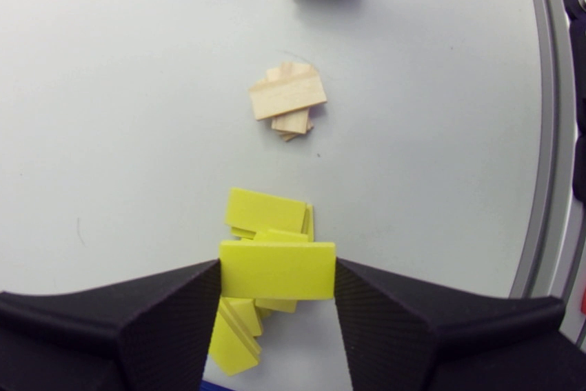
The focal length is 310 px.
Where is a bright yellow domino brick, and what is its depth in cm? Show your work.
Position in the image: (259, 212)
Opposite edges: (227, 206), (303, 222)
Size in pixels = √((303 - 227)² + (222 - 206)²) = 78 px
True size ≈ 4.1 cm
Distance from the camera = focal length · true size / size in pixels = 310 · 4.1 / 78 = 16.3 cm
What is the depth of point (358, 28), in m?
0.173
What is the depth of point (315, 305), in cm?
17.9
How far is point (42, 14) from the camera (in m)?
0.217
